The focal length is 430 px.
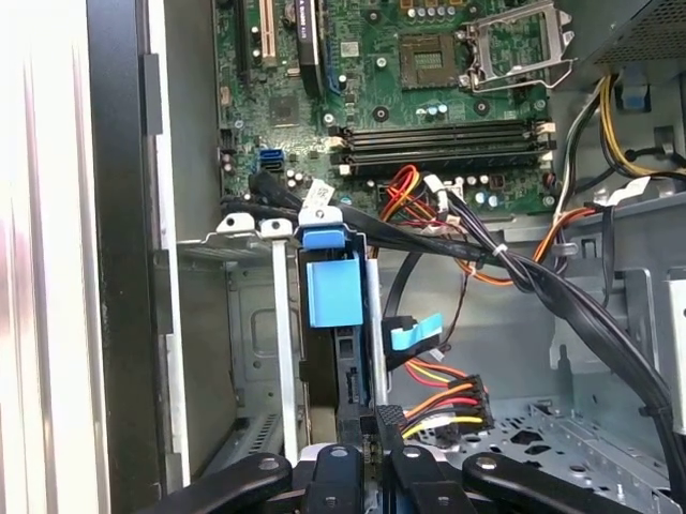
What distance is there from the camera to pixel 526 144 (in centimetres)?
30.9

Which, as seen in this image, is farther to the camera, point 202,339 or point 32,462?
point 32,462

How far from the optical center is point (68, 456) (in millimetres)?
327

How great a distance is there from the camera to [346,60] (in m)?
0.32

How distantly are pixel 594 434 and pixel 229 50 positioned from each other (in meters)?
0.37

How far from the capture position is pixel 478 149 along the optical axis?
12.06 inches

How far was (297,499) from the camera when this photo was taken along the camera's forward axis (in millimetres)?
99

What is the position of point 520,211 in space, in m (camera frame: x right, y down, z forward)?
(0.133, -0.037, 0.313)

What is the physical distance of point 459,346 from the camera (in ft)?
1.07

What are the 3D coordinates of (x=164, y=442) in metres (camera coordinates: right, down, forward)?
(-0.065, 0.067, 0.157)

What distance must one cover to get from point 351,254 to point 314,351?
0.04 m

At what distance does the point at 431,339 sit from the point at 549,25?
0.855ft

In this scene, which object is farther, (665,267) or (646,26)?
(646,26)

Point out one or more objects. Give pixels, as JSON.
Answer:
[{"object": "red-and-yellow disk wire", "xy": [446, 403]}]

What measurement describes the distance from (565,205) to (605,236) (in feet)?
0.22

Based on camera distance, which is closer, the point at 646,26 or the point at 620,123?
the point at 646,26

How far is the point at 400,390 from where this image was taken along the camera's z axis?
0.33 m

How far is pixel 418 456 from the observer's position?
11.2 centimetres
